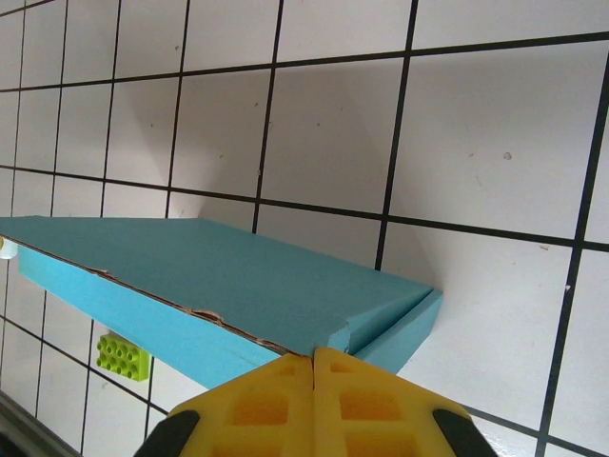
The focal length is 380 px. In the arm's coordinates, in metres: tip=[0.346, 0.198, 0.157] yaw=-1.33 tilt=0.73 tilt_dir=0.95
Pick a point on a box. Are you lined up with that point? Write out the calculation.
Box: at (239, 276)
Going straight down, the gripper lands at: (382, 333)
Offset right in the image ~ -0.057 m
Offset up in the image ~ 0.021 m
Image right, in the arm's axes = (cos(yaw), sin(yaw)) = (cos(-1.33), sin(-1.33)) = (0.238, -0.971)
Image up, in the arm's axes = (-sin(yaw), cos(yaw)) = (0.971, 0.238)
Move = offset right * image right + offset up * image up = -0.057 * (0.238, -0.971) + 0.021 * (0.971, 0.238) = (0.007, 0.060) m
New position = tip + move = (0.346, 0.198) + (0.007, 0.060) = (0.353, 0.258) m
Length of the move = sqrt(0.007**2 + 0.060**2) = 0.060 m
Lined up (within 0.02 m)? 0.060 >= 0.02, so no
